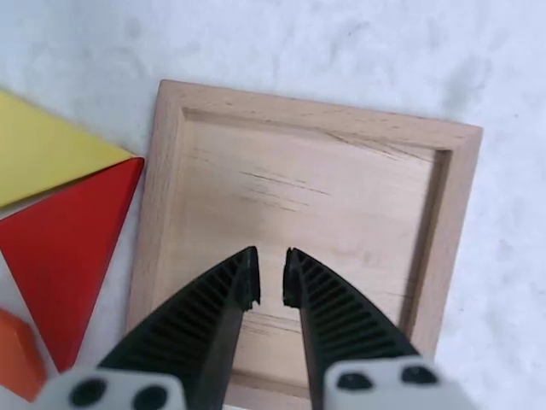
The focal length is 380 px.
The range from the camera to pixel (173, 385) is 0.069 meters.
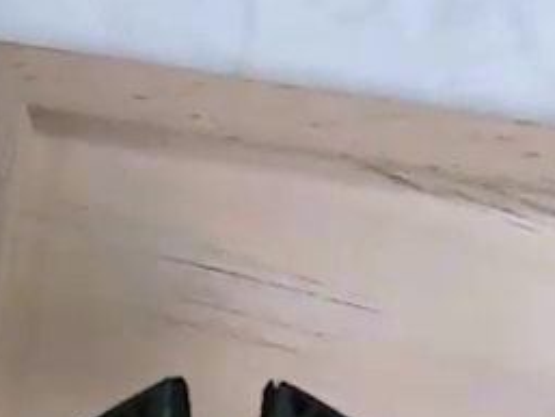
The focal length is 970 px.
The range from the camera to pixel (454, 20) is 0.163 meters.
